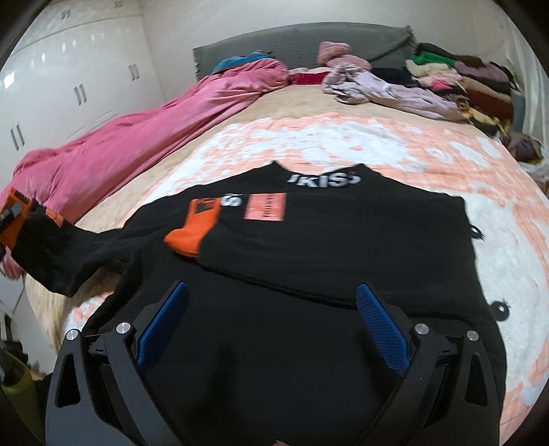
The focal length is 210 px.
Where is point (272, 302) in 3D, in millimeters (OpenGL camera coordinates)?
(0, -62, -163)

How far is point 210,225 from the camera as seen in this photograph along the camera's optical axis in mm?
230

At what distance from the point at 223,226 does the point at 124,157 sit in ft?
1.612

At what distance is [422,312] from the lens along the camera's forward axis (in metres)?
0.124

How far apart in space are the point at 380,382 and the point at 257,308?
11.3cm

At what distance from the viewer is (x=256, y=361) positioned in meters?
0.129

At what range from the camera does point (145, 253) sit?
220mm

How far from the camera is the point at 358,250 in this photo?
183 mm

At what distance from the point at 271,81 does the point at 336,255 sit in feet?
4.628

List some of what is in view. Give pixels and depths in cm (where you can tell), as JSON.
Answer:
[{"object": "peach-and-white blanket", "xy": [377, 144], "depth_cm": 36.1}, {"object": "small black sweater", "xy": [309, 261], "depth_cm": 18.4}, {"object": "grey headboard", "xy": [299, 38]}, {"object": "pink duvet", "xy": [130, 144], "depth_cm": 49.5}]

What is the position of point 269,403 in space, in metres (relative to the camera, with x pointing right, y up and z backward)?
(-0.002, -0.120, -0.103)

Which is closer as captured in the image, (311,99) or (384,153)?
(384,153)

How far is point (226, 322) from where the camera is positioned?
0.155 metres

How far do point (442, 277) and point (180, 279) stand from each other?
0.253 metres

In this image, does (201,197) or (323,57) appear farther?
(323,57)

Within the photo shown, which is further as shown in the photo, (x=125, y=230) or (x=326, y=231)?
(x=125, y=230)

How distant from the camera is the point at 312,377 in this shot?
0.372ft

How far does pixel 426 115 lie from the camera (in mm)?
520
